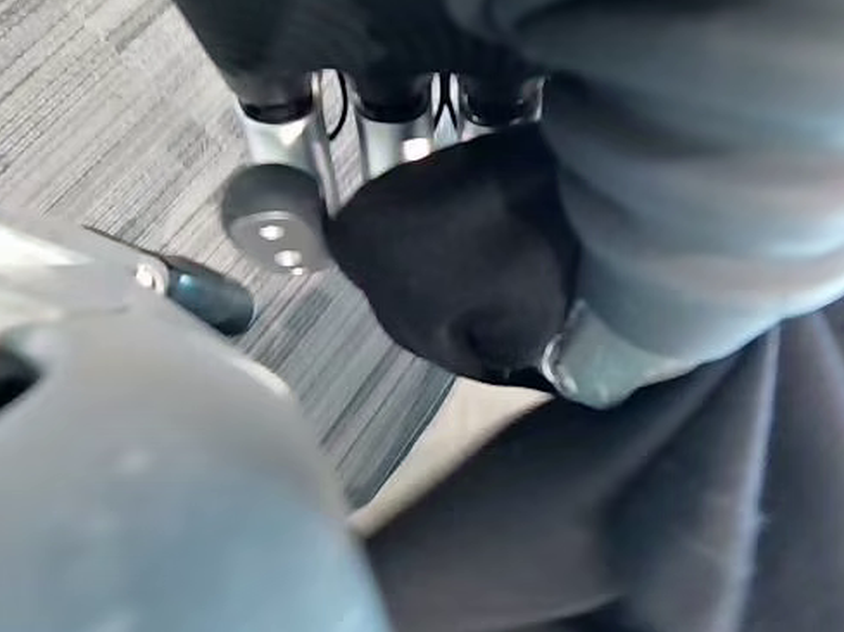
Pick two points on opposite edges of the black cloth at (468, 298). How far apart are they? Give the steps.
Real span ≈ 5.1 cm
Endpoints: (428, 157), (493, 384)
Span in pixels = √((493 − 428)² + (384 − 157)²) = 236 px
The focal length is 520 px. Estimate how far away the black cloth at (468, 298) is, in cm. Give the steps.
Depth = focal length × real span / span in pixels = 520 × 5.1 / 236 = 11.2 cm
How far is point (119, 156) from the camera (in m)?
0.663
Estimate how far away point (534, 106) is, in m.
0.111
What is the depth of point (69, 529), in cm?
6.7
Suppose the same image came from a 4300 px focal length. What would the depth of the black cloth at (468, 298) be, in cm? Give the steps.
Depth = focal length × real span / span in pixels = 4300 × 5.1 / 236 = 92.9 cm
